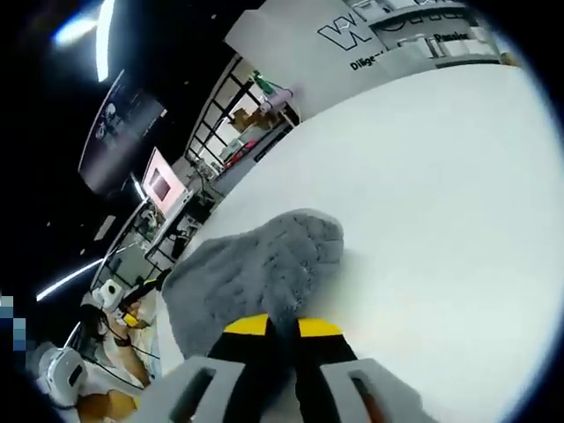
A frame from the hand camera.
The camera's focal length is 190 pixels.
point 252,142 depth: 94in.
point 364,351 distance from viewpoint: 4in.
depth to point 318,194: 11in.
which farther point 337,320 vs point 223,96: Point 223,96.
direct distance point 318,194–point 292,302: 8in.
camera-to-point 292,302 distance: 4in.
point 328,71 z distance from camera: 69in.
